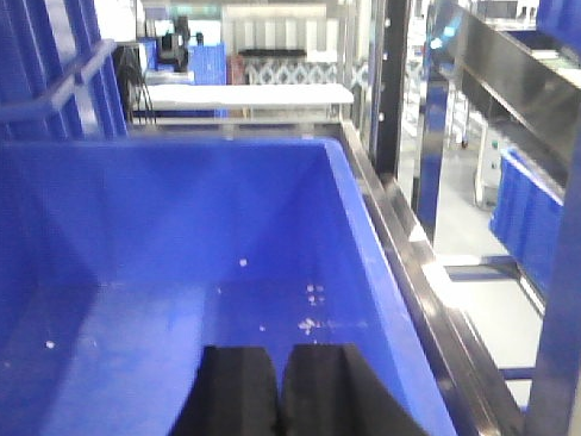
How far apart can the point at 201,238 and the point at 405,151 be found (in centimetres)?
43.9

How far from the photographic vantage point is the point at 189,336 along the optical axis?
574 mm

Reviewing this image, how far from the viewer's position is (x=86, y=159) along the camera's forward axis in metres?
0.589

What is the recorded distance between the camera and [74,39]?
0.734 meters

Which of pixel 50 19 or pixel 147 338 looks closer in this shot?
pixel 147 338

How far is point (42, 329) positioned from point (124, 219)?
13.4 cm

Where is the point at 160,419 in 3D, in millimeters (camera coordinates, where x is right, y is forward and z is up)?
(-107, 484, -166)

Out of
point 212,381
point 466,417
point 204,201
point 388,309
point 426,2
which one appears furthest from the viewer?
point 426,2

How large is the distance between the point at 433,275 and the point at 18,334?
0.430 meters

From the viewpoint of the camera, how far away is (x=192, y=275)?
649 millimetres

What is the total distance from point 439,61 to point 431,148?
0.140 metres

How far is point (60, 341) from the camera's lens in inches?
22.26

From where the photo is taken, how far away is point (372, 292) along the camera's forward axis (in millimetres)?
374

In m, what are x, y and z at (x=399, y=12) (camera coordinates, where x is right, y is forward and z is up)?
(0.159, 0.880, 0.301)

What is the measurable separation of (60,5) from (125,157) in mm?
229

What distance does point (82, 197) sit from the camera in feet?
1.984

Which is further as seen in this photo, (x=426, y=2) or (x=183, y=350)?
(x=426, y=2)

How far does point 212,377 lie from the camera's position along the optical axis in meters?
0.097

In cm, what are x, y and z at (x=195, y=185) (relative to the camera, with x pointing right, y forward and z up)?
(-9.7, 60.7, 3.4)

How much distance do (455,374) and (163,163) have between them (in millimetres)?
341

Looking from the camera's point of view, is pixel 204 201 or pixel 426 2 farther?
pixel 426 2

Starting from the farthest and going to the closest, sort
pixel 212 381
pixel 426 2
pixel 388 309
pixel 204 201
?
pixel 426 2 → pixel 204 201 → pixel 388 309 → pixel 212 381

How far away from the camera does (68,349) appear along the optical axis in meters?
0.556
